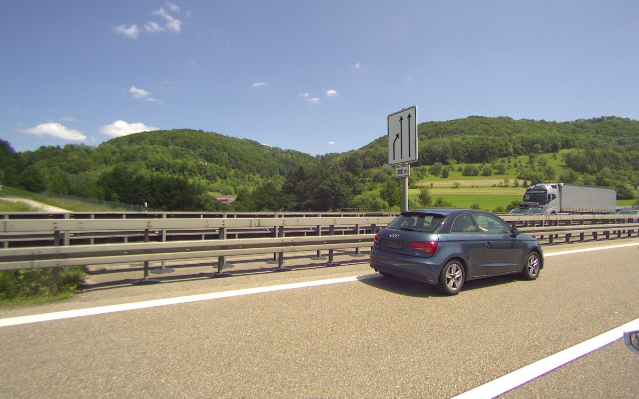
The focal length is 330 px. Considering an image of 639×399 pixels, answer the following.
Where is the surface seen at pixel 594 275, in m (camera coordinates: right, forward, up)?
(5.76, 6.93, -1.49)

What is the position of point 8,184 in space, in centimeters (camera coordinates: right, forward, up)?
(-1146, 1198, 62)

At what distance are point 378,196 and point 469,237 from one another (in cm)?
7132

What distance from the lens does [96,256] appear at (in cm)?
533

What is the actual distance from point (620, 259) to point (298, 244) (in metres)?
8.96

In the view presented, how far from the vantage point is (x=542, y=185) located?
119 feet

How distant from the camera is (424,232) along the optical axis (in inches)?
205

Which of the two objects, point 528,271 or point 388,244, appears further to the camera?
point 528,271

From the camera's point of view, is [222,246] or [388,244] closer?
[388,244]

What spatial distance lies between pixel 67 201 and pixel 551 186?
72.8 m

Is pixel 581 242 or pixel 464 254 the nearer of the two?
pixel 464 254

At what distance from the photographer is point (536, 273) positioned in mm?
6923

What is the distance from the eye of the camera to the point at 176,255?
233 inches

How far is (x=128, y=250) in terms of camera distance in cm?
560

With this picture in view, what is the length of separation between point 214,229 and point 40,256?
276cm

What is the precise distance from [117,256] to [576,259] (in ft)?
35.6

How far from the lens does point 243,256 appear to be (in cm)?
893

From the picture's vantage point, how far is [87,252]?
5312 mm

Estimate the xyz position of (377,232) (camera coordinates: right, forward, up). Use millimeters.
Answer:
(947, 5586, -498)

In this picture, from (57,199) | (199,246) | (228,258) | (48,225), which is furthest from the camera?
(57,199)

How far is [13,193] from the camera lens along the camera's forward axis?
1253 cm

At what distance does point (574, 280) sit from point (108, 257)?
8.54 m

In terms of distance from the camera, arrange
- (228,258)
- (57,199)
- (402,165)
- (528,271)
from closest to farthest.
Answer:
(528,271) → (228,258) → (402,165) → (57,199)
